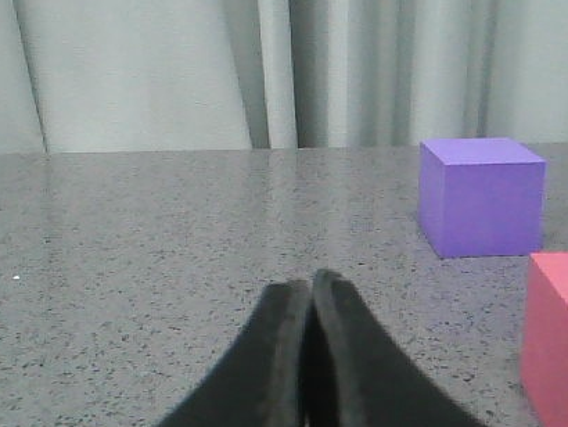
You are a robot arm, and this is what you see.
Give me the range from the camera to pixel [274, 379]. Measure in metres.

0.084 m

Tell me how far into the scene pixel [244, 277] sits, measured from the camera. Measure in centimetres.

39.6 cm

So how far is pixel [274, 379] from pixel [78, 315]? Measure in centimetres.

29.8 cm

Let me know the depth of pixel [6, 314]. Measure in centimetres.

36.5 cm

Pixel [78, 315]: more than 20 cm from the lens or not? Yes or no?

yes

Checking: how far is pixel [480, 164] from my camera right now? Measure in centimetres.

39.3 cm

